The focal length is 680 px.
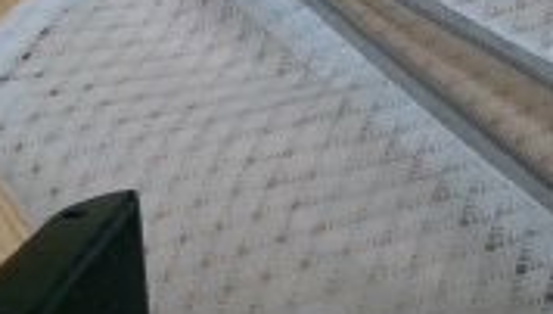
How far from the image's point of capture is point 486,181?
0.452 ft

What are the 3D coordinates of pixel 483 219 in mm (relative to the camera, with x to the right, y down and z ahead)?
(42, 13, 135)

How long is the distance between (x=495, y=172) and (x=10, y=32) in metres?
0.118

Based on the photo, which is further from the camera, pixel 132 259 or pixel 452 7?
pixel 452 7

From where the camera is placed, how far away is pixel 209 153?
0.485 feet

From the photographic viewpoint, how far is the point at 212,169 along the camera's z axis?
0.480 ft

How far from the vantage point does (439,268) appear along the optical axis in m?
0.132

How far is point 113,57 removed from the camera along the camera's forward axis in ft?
0.535

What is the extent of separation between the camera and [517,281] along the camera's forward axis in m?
0.129

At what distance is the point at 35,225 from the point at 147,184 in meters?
0.024

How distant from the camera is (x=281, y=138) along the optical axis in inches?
5.82

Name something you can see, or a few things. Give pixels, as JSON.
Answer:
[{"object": "mesh", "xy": [417, 275]}]

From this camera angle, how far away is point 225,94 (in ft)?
0.508

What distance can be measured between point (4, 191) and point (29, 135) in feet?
0.044

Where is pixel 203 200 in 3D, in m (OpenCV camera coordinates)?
(-0.015, 0.009, 0.144)

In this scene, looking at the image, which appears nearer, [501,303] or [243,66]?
[501,303]

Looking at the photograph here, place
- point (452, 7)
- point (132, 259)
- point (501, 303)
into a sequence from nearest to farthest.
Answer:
point (132, 259)
point (501, 303)
point (452, 7)

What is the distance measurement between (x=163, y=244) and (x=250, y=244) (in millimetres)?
18
